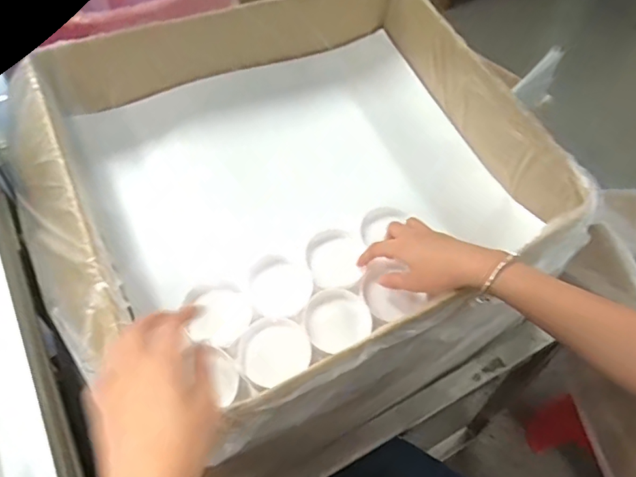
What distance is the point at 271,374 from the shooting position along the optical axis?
1.712 feet

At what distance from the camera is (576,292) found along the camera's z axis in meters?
0.439

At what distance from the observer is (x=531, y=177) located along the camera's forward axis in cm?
63.6

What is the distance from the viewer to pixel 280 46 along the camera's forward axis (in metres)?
0.714

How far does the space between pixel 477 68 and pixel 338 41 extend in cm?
24.3

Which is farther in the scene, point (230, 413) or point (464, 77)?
point (464, 77)

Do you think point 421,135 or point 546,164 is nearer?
point 546,164

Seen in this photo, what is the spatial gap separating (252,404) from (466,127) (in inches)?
20.05

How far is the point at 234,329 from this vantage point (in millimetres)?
554

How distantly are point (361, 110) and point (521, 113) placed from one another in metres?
0.225

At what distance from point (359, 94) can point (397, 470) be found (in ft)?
1.686

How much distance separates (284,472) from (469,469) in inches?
28.93

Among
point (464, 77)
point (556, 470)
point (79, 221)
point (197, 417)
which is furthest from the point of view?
point (556, 470)

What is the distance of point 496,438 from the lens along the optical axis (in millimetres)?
1172

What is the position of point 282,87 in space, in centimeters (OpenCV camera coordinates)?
(-5.3, -22.9, 74.3)

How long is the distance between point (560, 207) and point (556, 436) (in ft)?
2.686

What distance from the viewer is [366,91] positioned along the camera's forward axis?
746 mm

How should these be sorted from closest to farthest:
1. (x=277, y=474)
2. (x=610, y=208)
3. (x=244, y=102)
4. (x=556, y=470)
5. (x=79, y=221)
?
(x=79, y=221) < (x=277, y=474) < (x=244, y=102) < (x=610, y=208) < (x=556, y=470)

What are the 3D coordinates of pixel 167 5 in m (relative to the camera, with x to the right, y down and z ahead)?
(-0.309, -0.480, 1.011)

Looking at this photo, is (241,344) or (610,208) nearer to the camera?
(241,344)

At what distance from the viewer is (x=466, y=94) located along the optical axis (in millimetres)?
690

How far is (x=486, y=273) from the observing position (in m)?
0.461

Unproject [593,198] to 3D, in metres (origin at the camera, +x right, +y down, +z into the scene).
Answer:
(0.306, -0.044, 0.547)
